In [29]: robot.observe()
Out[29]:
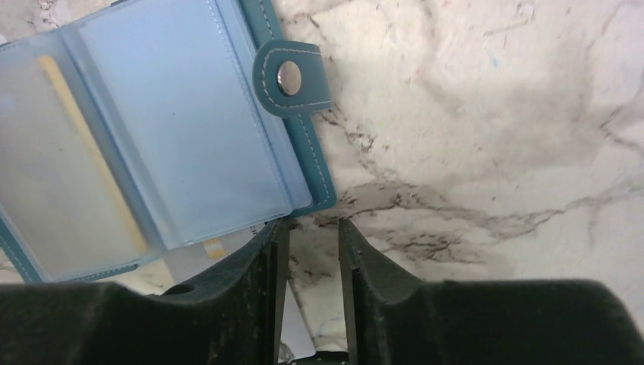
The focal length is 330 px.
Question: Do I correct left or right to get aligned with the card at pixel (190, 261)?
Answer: left

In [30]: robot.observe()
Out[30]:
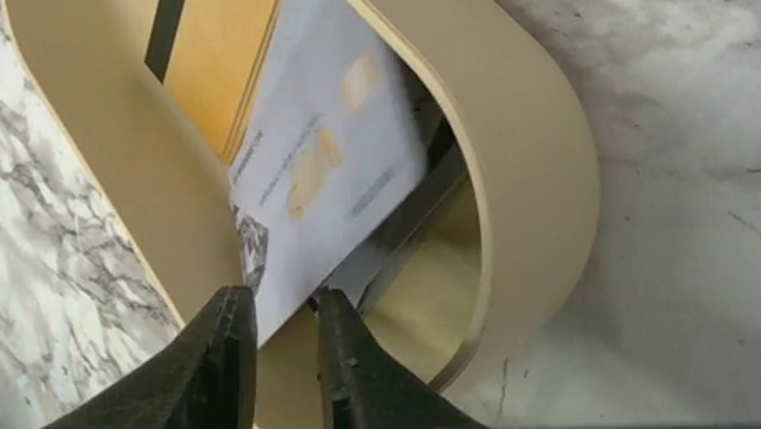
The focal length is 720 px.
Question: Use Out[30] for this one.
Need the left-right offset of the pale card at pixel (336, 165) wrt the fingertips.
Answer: right 0.4 inches

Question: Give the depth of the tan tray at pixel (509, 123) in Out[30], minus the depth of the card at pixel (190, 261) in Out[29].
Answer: -1.6 inches

